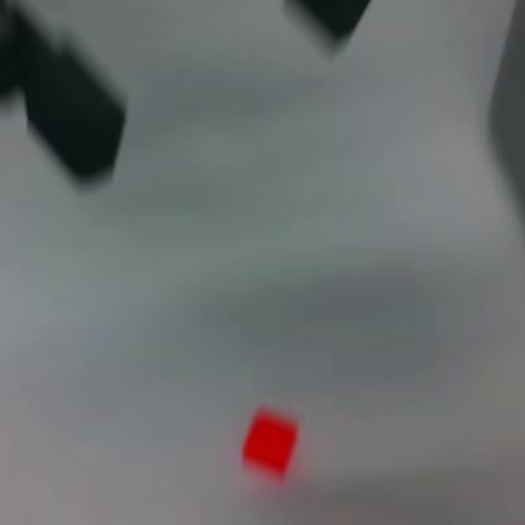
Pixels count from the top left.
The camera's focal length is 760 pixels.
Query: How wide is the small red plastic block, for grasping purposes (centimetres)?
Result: 1.6 centimeters
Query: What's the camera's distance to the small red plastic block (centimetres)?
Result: 25.9 centimeters
